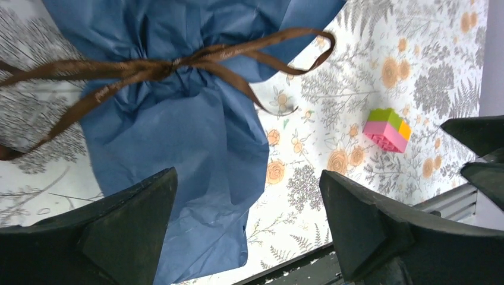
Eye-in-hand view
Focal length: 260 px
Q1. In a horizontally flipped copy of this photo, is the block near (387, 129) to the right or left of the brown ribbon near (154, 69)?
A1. Left.

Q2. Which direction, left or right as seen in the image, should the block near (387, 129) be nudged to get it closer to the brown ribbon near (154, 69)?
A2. Left.

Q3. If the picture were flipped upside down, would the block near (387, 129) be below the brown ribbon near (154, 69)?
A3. No.

